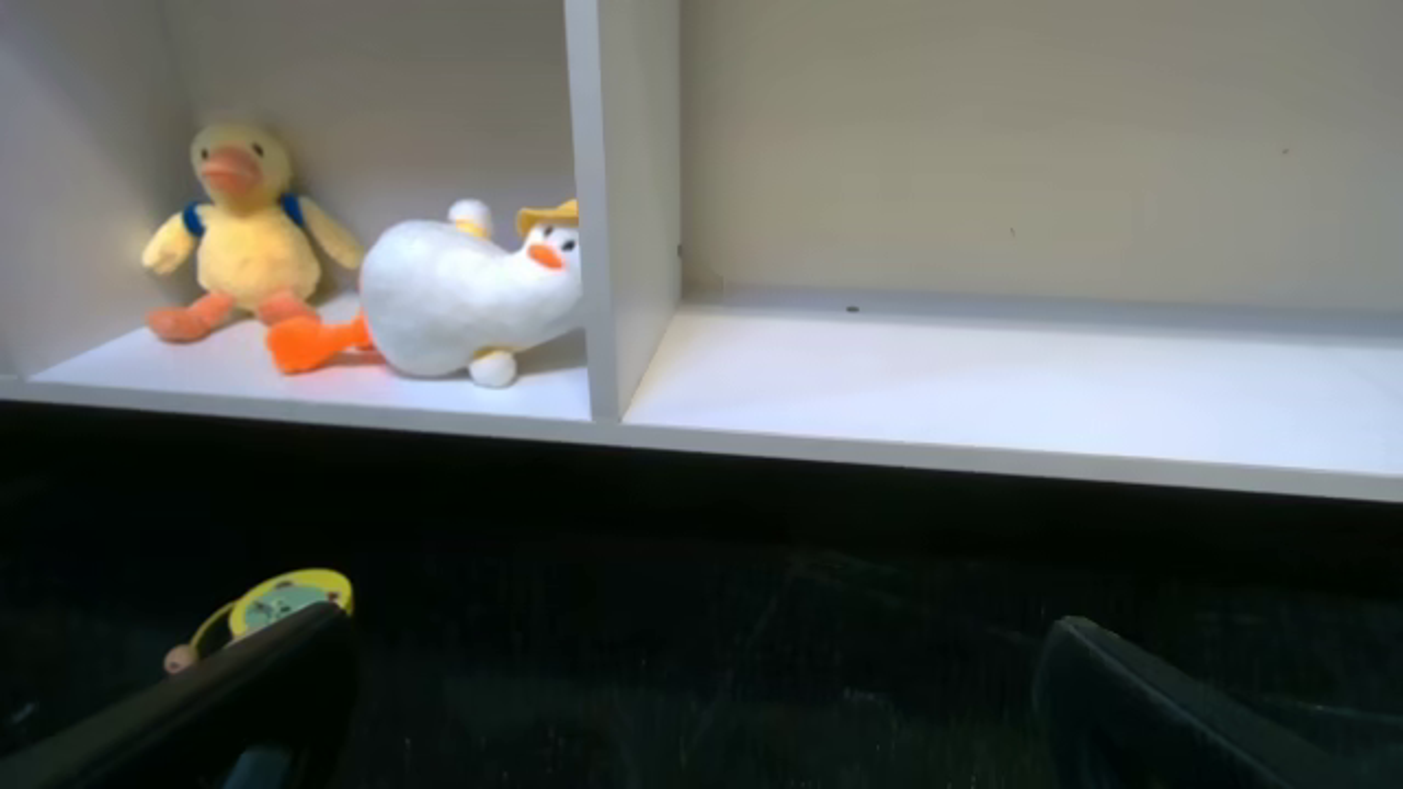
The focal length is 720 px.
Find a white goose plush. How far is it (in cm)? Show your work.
Location: (465, 303)
Edges: (423, 223), (426, 376)
Apparent span = √((426 − 423)² + (376 − 223)²) = 153 px
Actual span ≈ 7.4 cm
Distance from the camera = focal length × actual span / apparent span = 720 × 7.4 / 153 = 34.8 cm
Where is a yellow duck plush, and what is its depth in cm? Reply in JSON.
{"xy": [251, 229], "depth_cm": 41.7}
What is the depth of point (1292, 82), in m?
0.400
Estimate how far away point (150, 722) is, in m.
0.065
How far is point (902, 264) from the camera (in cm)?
47.0
